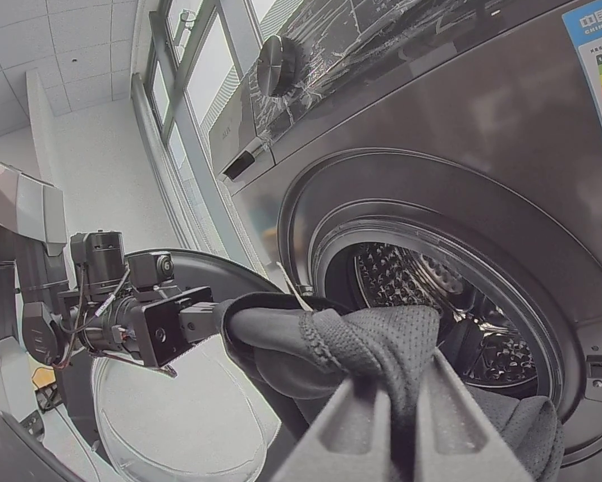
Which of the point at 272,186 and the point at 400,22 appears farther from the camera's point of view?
the point at 272,186

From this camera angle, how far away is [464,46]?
12.1cm

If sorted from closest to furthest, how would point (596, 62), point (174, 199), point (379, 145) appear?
point (596, 62), point (379, 145), point (174, 199)

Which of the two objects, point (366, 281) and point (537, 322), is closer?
point (537, 322)

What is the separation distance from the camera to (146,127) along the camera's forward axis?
11.770ft

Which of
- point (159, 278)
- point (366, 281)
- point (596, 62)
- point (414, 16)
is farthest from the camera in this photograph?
point (366, 281)

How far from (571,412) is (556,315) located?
12.4 cm

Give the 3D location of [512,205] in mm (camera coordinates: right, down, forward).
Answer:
(129, -19, 148)

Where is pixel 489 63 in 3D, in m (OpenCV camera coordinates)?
(0.097, -0.096, 0.115)

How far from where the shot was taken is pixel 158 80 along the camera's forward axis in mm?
3070

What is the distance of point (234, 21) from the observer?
1.278 metres

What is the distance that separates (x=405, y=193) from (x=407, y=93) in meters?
0.082

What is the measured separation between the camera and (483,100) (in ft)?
0.422

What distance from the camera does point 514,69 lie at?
0.349ft

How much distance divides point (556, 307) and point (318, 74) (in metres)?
0.260

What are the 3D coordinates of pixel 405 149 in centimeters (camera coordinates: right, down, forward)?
(7.2, -6.5, 19.0)

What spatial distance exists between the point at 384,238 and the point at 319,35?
0.607 feet

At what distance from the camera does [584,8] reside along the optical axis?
63 millimetres

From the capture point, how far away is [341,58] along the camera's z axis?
0.188 metres

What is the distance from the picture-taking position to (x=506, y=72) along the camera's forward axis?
0.111 meters

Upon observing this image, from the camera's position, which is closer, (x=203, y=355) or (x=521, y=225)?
(x=521, y=225)

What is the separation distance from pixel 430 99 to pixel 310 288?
0.339 m

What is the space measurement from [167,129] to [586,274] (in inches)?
155.15
